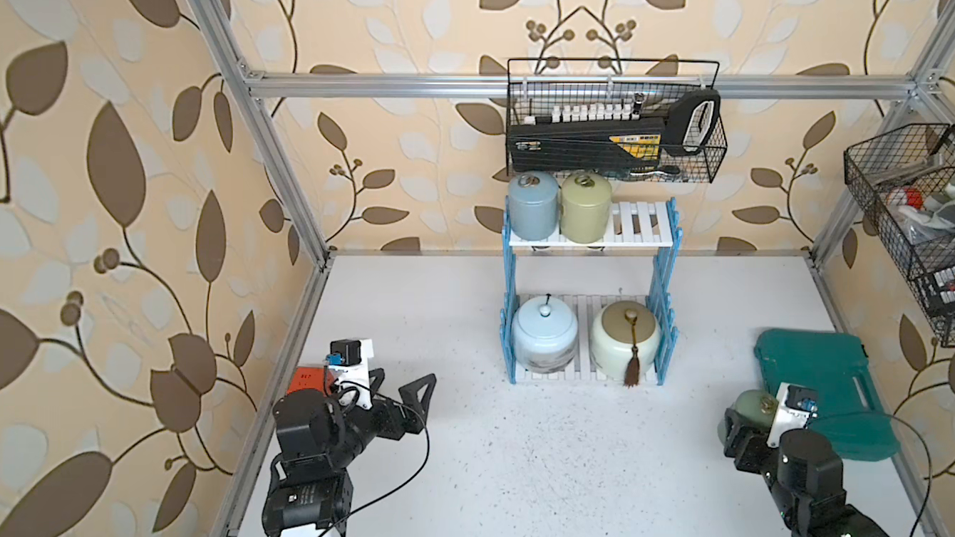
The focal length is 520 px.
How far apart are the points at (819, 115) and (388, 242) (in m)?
0.949
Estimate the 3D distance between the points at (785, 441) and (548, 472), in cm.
40.8
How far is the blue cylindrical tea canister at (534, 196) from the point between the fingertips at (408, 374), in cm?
33.3
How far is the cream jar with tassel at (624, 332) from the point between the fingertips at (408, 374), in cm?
38.5
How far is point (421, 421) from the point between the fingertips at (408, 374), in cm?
10.0
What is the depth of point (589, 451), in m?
0.928
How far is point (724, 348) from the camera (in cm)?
106.1
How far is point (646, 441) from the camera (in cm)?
93.3
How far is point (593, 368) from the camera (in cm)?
101.2
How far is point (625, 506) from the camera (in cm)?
86.6
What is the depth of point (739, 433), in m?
0.750
